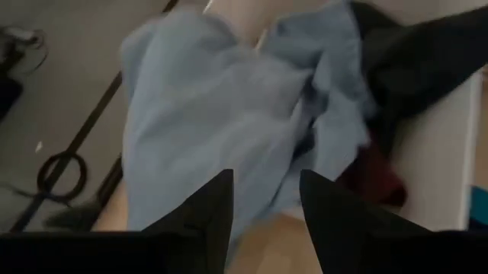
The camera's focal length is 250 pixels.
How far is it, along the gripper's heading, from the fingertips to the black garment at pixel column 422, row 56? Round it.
18 cm
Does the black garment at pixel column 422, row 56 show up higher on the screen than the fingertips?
yes
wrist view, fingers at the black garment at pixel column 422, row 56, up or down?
up
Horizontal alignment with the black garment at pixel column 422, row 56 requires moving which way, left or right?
right
